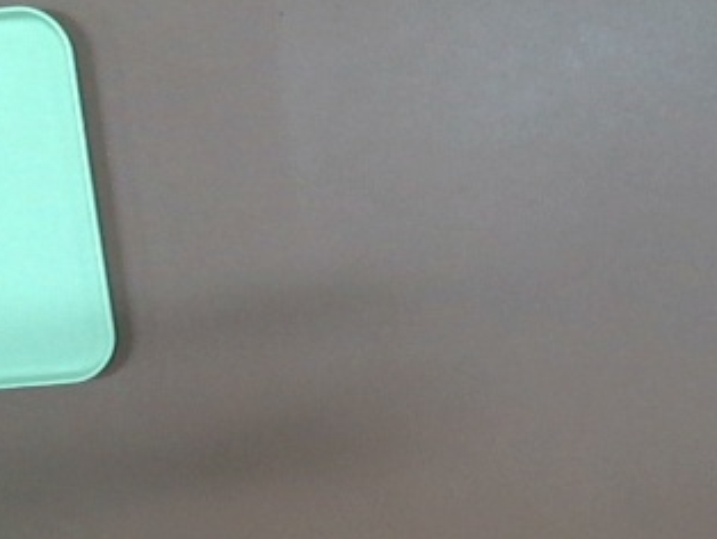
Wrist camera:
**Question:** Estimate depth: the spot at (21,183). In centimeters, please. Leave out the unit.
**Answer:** 64.5

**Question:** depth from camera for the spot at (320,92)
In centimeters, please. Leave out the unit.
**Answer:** 62.4

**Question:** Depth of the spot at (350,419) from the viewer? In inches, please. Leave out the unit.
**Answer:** 25.6

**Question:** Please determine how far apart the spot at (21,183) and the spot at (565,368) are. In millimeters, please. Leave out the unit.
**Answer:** 413

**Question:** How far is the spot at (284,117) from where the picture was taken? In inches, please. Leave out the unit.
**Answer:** 24.7

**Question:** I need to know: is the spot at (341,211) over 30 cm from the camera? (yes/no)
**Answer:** yes

